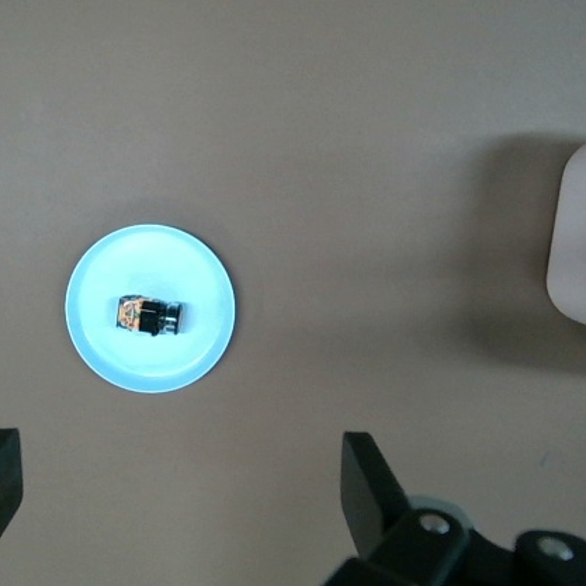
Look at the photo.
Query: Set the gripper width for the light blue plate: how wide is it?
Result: ~189 millimeters
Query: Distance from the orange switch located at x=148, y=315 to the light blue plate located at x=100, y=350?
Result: ~82 millimeters
